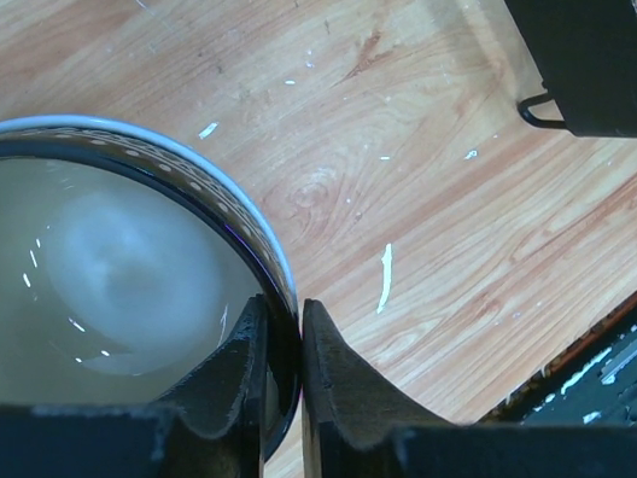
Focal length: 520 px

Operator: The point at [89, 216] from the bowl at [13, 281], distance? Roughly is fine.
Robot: Roughly 3 centimeters
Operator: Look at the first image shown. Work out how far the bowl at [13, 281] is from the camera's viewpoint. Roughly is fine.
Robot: Roughly 15 centimeters
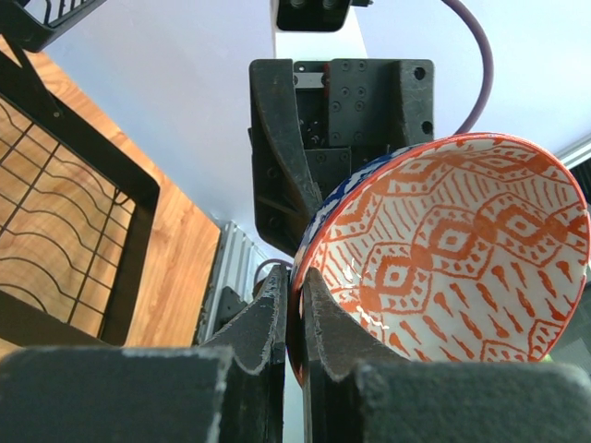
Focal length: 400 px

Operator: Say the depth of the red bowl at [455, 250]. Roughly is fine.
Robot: Roughly 18 centimeters
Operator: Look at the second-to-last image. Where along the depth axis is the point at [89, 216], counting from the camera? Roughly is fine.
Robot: Roughly 15 centimeters
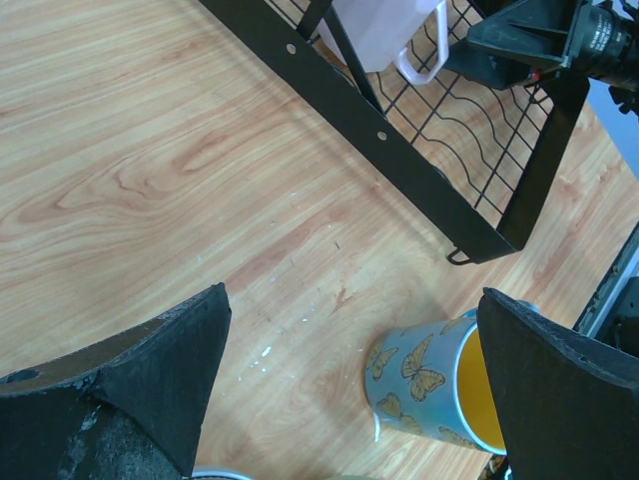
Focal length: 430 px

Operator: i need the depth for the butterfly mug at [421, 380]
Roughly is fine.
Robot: Roughly 27 centimeters
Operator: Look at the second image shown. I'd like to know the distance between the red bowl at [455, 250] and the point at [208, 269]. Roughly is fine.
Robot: Roughly 57 centimeters
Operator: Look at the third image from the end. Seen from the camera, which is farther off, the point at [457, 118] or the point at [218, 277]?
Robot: The point at [457, 118]
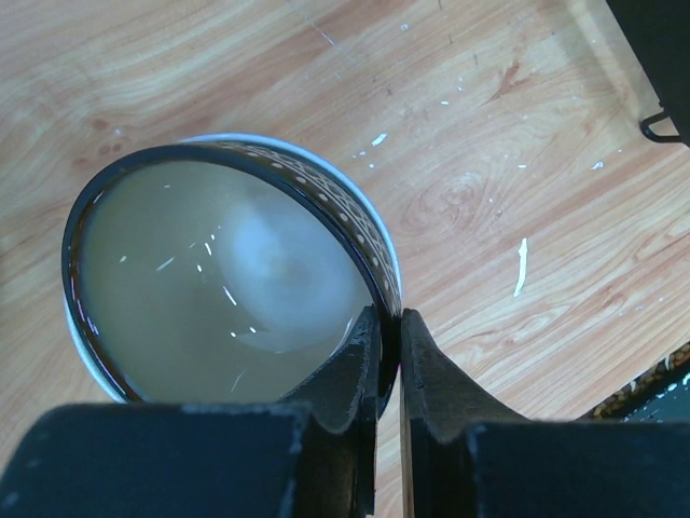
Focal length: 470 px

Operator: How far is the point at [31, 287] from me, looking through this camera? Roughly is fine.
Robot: Roughly 23 centimeters
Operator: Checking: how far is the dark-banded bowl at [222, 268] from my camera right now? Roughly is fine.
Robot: Roughly 17 centimeters
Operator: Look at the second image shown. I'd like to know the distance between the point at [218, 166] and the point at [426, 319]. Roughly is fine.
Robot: Roughly 69 centimeters
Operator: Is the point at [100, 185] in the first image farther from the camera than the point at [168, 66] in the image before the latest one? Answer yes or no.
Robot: No
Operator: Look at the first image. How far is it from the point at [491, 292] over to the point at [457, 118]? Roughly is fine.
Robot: Roughly 9 centimeters
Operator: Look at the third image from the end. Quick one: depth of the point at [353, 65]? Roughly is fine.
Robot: Roughly 23 centimeters
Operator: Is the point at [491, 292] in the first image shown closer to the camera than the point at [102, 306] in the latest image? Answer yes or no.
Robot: No
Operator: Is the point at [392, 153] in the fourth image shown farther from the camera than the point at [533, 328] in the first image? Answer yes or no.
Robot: No
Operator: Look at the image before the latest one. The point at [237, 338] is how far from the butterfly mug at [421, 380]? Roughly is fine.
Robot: Roughly 13 centimeters
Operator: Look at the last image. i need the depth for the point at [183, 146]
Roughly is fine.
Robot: Roughly 13 centimeters
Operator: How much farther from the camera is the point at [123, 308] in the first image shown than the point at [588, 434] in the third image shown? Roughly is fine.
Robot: 9 centimeters
